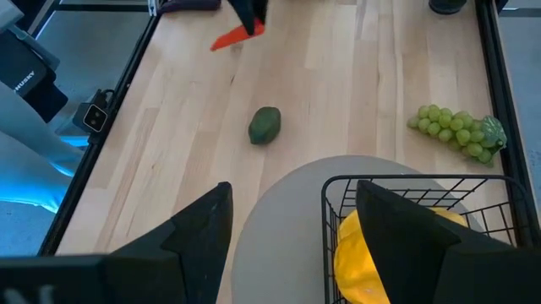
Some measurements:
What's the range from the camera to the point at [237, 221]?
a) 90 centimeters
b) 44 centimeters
b
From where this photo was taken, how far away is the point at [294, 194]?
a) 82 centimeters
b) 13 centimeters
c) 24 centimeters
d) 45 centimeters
d
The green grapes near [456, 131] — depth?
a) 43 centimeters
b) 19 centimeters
a
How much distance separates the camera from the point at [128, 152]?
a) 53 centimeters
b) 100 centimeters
a
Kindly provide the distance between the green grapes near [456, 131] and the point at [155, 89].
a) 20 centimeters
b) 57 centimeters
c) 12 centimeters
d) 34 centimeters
b
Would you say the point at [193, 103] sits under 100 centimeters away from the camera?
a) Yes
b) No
a
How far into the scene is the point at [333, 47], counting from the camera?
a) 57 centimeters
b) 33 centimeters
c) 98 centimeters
a
